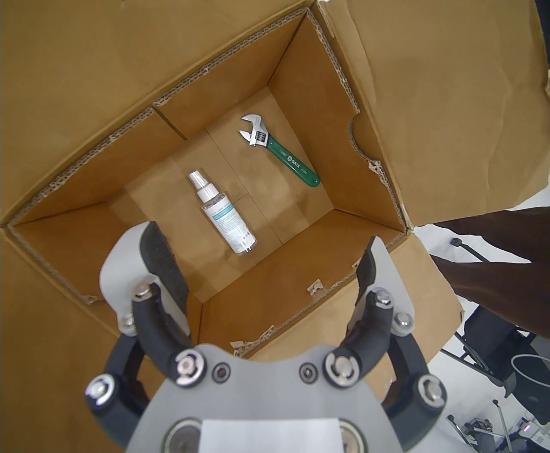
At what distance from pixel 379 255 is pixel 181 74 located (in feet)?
0.56

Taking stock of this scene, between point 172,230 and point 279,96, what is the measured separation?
9.38 inches

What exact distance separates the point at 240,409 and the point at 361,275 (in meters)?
0.09

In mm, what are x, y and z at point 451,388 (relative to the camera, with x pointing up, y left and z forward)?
(-1401, -1613, 1617)

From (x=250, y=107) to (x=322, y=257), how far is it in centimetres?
22.5

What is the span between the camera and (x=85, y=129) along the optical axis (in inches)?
4.97

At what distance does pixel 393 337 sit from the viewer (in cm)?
7.9

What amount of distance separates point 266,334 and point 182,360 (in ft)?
0.54

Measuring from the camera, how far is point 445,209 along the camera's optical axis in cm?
18.9

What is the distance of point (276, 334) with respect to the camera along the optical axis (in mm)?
198

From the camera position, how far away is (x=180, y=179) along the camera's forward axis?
11.11 inches

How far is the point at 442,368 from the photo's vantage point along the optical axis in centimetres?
157.0

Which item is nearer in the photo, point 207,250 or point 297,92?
point 297,92

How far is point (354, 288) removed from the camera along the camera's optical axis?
19.8cm

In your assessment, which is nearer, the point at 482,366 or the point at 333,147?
the point at 333,147

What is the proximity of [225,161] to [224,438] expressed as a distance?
29.1 centimetres

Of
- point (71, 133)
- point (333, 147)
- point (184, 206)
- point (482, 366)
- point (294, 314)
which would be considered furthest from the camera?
point (482, 366)

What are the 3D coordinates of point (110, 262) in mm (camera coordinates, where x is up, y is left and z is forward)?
(-14, 66, 83)

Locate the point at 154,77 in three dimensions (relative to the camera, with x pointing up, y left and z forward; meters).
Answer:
(0.099, 0.074, 0.129)

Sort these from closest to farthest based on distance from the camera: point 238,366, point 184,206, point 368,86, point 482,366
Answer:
point 238,366
point 368,86
point 184,206
point 482,366

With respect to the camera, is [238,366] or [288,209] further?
[288,209]

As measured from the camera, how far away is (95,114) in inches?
4.87

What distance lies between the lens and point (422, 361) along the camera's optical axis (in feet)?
0.23
